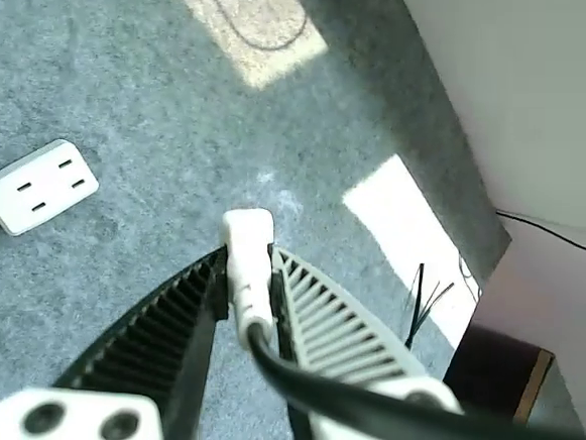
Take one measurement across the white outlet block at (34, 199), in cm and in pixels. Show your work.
Physical span ≈ 3.2 cm
Opposite edges: (13, 163), (47, 220)
Apparent span = sqrt((47 - 13)^2 + (220 - 163)^2) = 66 px
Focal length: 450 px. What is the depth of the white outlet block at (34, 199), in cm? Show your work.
Distance = focal length * physical span / apparent span = 450 * 3.2 / 66 = 21.8 cm
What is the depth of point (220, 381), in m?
0.343
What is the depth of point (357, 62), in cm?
39.3
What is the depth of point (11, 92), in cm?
22.5
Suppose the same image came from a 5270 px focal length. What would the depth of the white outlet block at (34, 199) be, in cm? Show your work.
Distance = focal length * physical span / apparent span = 5270 * 3.2 / 66 = 255.5 cm
